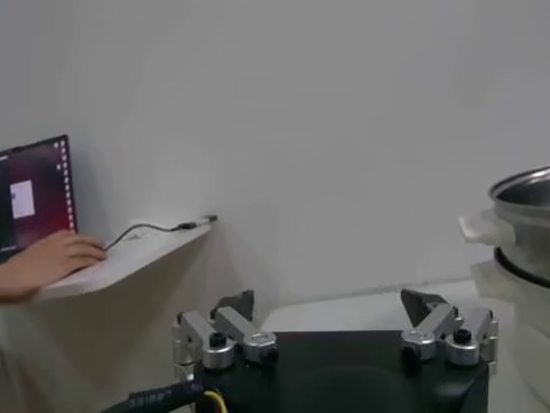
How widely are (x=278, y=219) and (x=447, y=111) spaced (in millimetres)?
386

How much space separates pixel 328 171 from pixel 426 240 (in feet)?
0.77

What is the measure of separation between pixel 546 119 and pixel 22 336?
1.30 meters

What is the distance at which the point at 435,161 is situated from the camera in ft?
2.18

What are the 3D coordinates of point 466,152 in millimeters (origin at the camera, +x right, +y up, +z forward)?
(352, 100, 645)

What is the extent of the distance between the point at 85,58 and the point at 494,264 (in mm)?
878

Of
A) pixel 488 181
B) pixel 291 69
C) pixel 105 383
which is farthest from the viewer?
pixel 105 383

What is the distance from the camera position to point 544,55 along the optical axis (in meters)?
0.58

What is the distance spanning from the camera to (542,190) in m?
0.42

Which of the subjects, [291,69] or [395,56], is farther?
[291,69]

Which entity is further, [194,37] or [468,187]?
[194,37]

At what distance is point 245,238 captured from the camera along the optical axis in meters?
0.80

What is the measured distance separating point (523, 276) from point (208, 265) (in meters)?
0.64

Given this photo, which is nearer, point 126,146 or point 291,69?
point 291,69

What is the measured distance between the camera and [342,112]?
0.70m

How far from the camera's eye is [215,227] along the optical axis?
2.668 feet

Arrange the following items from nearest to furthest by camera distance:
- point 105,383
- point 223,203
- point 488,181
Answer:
point 488,181
point 223,203
point 105,383

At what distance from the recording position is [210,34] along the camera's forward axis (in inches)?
29.26

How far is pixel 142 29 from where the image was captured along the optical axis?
782 millimetres

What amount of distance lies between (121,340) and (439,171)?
2.730 feet

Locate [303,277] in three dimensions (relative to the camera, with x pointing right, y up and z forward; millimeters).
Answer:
(60, -150, 777)

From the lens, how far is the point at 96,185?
88.4 cm

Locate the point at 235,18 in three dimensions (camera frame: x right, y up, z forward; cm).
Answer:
(-7.5, 36.3, 72.3)
